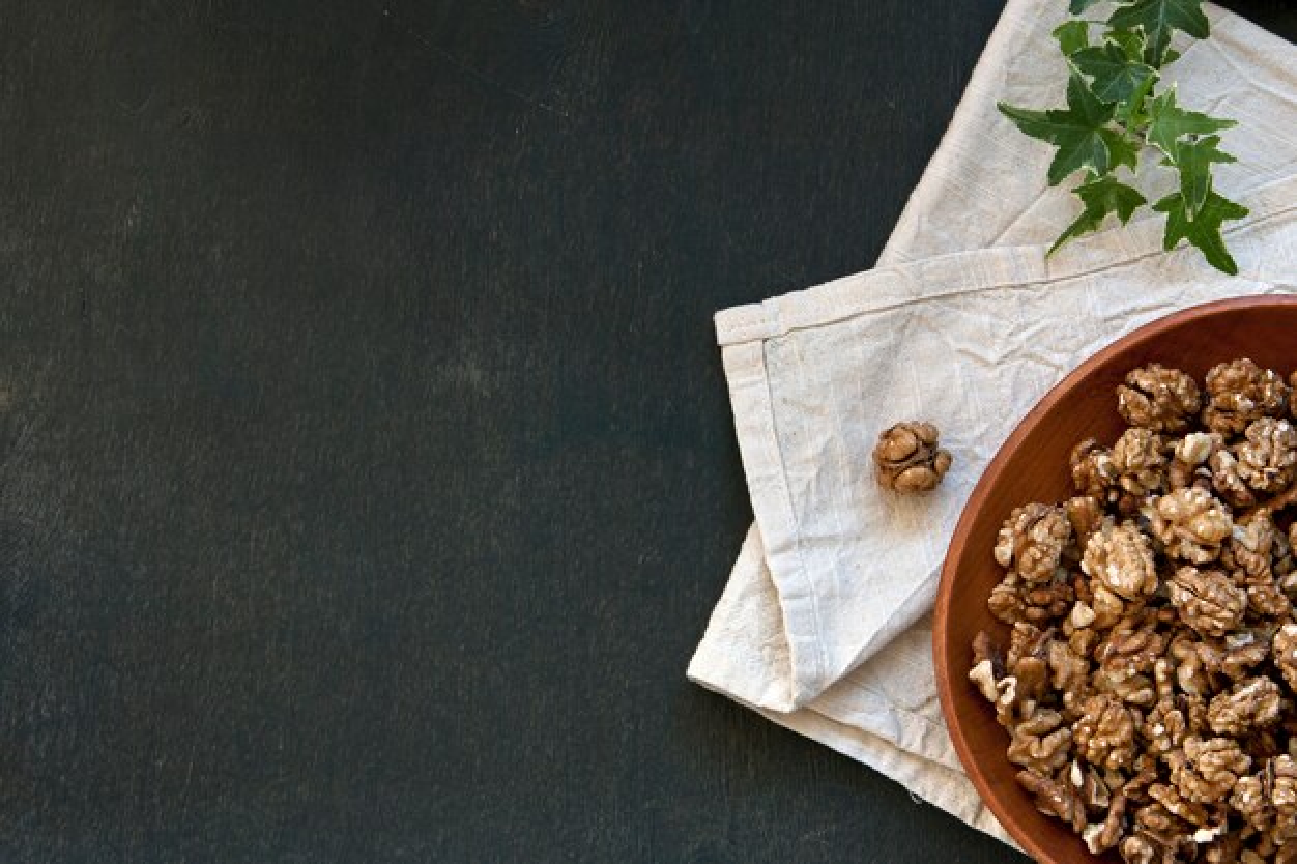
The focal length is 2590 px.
### Along the viewing direction, how far away is the single whole walnut at (1159,398)? Answer in centimeters.
89.7cm.

### Work out how far the green leaf at (1070,131) is from the camera's viewpoint. Answer in centimeters.
90.4cm.

### Give an estimate of the distance between the single whole walnut at (1159,398) and the green leaf at (1070,131). Answer in centimeters.
9.8cm.

